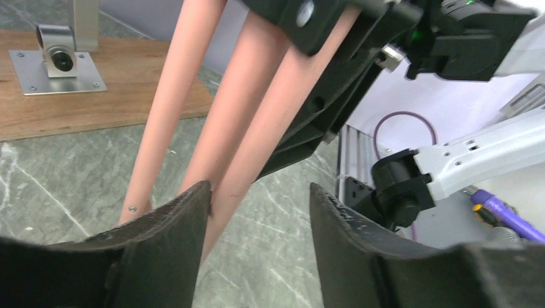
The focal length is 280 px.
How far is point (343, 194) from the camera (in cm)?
51.0
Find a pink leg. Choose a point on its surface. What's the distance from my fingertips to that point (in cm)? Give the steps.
Where the fingertips would meet: pixel (260, 188), depth ≈ 14.9 cm
Pink leg: pixel (301, 68), depth ≈ 8.4 cm
Forward = object depth − fingertip depth = 8.4 − 14.9 = -6.5 cm
Right of the fingertips ≈ 1.5 cm
Down from the fingertips ≈ -4.4 cm
Straight-line distance = √(forward² + right² + down²) = √((-6.5)² + 1.5² + (-4.4)²) = 8.0 cm
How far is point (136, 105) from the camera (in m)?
0.432
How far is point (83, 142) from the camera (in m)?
0.365
